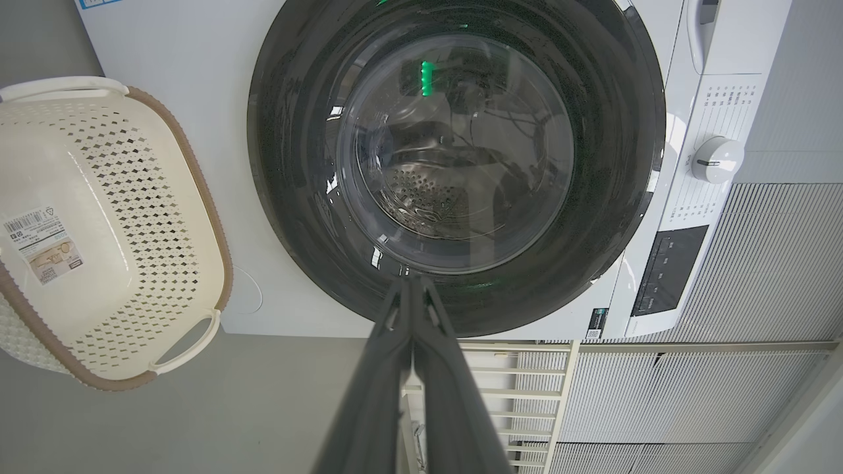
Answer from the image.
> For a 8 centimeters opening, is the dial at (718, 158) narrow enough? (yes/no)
Yes
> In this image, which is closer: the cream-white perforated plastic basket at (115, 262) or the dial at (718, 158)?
dial
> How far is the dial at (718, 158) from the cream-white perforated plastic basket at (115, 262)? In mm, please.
728
